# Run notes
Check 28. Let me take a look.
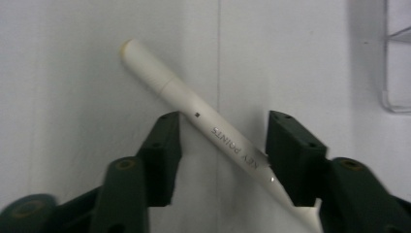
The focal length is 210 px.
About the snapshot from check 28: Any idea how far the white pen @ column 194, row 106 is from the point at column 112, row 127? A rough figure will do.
4 cm

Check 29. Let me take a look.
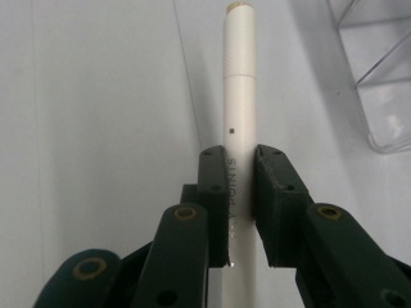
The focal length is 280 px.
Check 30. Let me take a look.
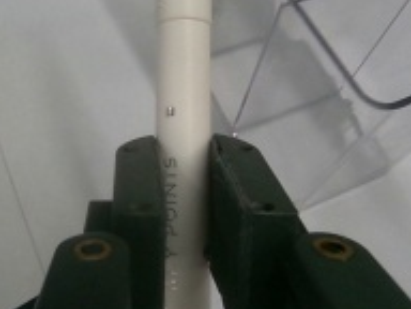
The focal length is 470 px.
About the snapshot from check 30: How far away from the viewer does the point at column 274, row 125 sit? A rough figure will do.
17 cm

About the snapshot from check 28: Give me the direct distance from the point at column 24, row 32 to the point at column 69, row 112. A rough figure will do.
5 cm

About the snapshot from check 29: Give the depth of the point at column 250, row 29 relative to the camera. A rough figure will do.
11 cm

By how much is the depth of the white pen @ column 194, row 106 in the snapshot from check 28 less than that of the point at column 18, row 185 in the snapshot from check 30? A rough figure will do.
9 cm

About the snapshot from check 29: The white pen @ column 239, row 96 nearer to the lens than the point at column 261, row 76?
yes

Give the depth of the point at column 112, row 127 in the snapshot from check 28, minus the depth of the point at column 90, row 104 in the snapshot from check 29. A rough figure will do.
-6 cm

